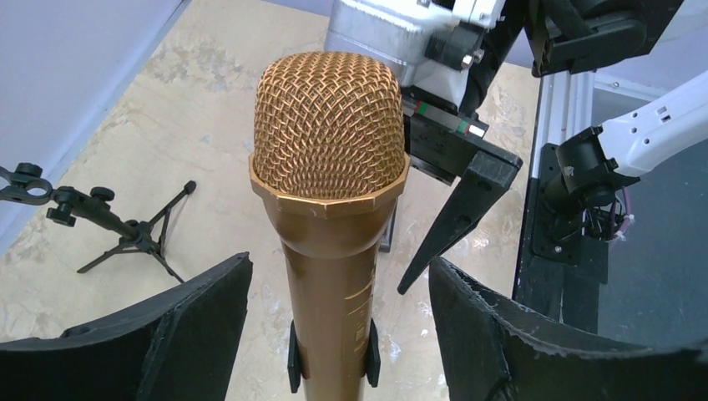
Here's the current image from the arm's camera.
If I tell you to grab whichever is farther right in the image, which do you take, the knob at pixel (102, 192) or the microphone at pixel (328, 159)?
The microphone
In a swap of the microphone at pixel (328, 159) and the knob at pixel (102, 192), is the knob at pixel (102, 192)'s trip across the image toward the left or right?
Right
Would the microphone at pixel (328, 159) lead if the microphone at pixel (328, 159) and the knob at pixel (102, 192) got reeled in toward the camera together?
Yes
